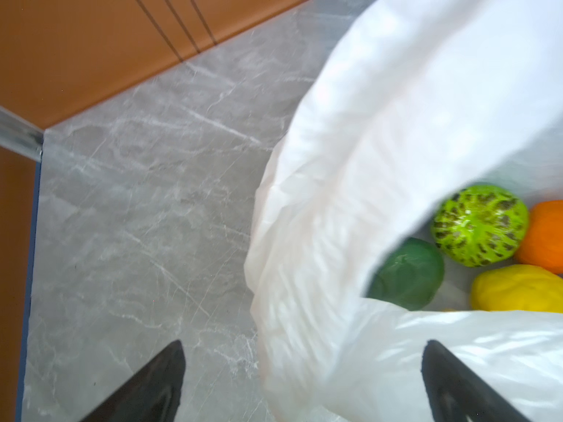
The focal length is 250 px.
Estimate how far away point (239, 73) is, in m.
0.410
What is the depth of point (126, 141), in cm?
41.4
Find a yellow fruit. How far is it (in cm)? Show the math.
Location: (516, 286)
Edge pixels: (527, 310), (529, 265)
Apparent span = √((529 - 527)² + (310 - 265)²) = 45 px
Actual span ≈ 3.6 cm
Distance = focal length · actual span / apparent span = 250 · 3.6 / 45 = 20.0 cm
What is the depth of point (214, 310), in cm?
30.0
